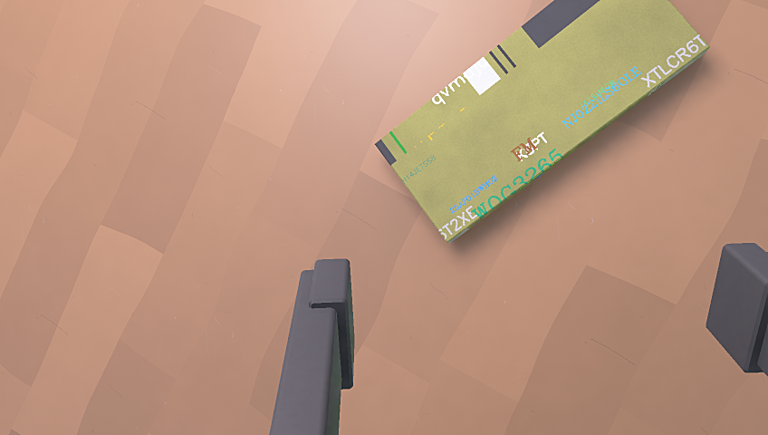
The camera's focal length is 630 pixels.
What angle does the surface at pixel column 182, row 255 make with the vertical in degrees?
90 deg
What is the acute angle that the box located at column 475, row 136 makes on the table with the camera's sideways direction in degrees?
37 deg
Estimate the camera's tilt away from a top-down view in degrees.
14 deg
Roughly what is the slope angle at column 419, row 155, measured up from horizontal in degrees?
0 deg
